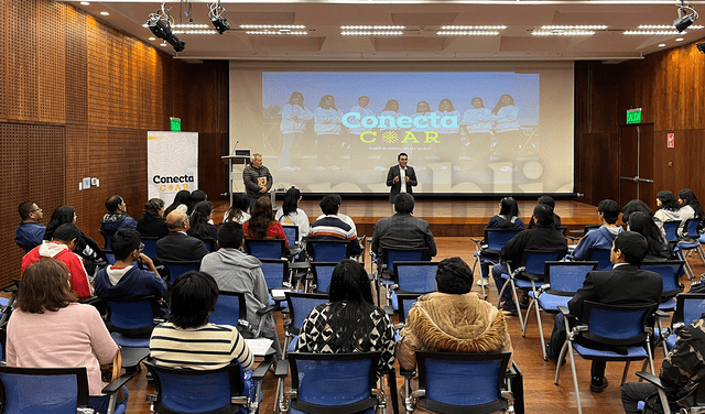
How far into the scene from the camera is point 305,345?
9.50 feet

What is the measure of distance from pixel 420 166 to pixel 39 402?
41.5 feet

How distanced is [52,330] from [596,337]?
3.10 metres

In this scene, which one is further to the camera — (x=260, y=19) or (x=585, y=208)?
(x=585, y=208)

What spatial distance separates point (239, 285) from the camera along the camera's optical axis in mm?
3973

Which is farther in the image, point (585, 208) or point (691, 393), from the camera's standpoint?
point (585, 208)

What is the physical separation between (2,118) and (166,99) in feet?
20.3

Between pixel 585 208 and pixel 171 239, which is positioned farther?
pixel 585 208

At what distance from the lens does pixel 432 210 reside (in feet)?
42.5

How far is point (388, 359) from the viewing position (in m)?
2.98

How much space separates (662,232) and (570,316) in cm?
214

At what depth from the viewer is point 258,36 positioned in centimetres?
1183

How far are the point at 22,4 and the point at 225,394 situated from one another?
6.71 m

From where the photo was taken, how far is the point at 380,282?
6.60m

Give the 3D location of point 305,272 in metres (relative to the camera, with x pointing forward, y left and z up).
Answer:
(5.63, 0.44, -0.62)

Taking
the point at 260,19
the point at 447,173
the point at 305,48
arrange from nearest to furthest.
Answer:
1. the point at 260,19
2. the point at 305,48
3. the point at 447,173

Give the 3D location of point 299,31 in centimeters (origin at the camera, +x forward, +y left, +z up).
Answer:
(1070, 96, 316)

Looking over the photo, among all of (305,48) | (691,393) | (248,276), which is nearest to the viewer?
(691,393)

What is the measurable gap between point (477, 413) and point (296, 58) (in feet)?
39.2

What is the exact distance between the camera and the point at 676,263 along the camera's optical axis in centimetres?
457

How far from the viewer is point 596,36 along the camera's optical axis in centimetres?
1126

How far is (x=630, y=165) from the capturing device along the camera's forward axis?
47.4 ft

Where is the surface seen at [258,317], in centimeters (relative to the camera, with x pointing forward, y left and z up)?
(397, 63, -74)
